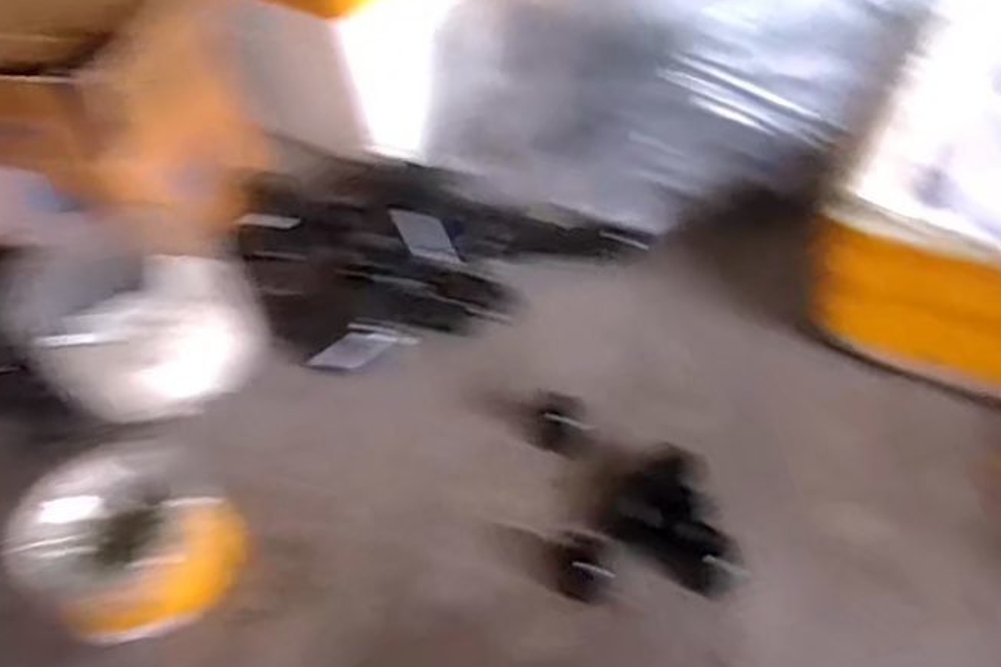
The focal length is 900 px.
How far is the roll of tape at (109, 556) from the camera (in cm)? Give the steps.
Edges: (1, 544), (248, 544)
Physical size ~ 12.5 cm
Apparent size = 248 - 1 = 247 px
Depth = focal length * physical size / apparent size = 900 * 12.5 / 247 = 45.5 cm
